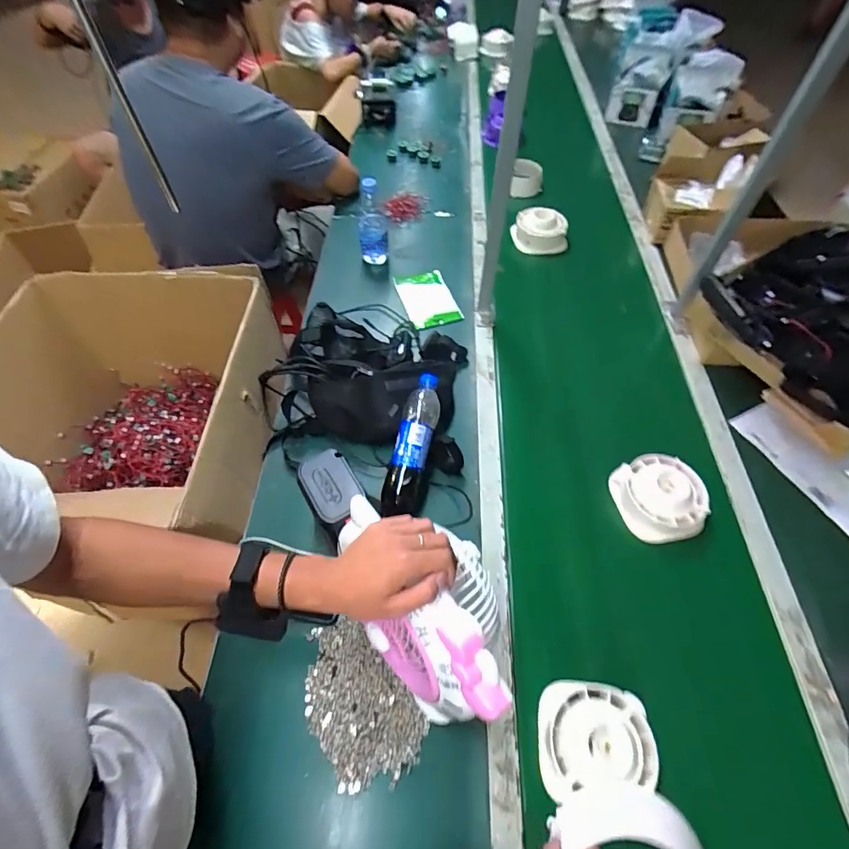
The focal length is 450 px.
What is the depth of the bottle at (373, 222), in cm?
107.0
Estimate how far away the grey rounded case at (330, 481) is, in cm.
63.8
